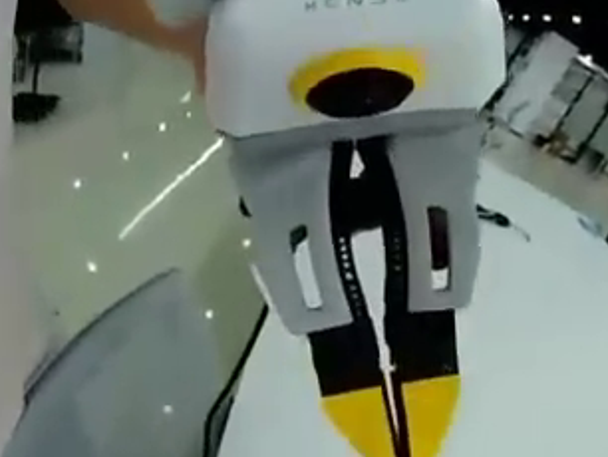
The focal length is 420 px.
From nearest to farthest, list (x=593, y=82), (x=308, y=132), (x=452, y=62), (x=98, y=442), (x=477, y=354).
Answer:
(x=452, y=62)
(x=308, y=132)
(x=98, y=442)
(x=477, y=354)
(x=593, y=82)

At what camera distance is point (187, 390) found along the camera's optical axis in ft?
1.22

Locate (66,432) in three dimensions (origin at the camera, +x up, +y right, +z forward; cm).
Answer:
(-12.4, -17.5, 23.5)

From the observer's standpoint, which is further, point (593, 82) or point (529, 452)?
point (593, 82)

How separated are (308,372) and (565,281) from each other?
81.7 centimetres

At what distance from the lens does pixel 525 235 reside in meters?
1.09

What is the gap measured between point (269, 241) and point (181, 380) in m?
0.29

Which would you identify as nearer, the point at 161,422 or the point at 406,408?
the point at 406,408

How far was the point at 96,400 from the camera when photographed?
26.9 cm

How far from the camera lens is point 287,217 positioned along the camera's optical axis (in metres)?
0.13

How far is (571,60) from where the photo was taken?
448.3cm

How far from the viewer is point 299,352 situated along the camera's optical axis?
49.8 centimetres

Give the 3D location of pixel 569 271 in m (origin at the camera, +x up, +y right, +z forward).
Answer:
(-0.099, 0.736, 1.006)

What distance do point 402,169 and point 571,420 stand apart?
2.090ft

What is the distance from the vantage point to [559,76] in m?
4.66

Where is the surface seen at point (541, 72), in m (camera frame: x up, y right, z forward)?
(2.296, 3.007, 4.802)

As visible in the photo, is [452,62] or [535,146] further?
[535,146]

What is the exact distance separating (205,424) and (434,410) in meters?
0.32

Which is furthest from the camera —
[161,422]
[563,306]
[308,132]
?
[563,306]

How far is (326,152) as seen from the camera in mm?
124

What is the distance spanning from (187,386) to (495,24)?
0.38m

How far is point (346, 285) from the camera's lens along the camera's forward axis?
0.13 metres

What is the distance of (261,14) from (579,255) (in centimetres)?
140.4
